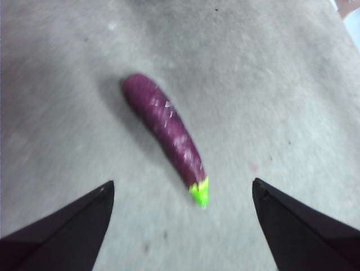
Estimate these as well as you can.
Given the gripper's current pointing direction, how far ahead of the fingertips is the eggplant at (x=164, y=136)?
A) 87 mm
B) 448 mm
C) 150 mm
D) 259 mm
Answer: C) 150 mm
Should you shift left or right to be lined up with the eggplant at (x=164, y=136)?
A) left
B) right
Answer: A) left
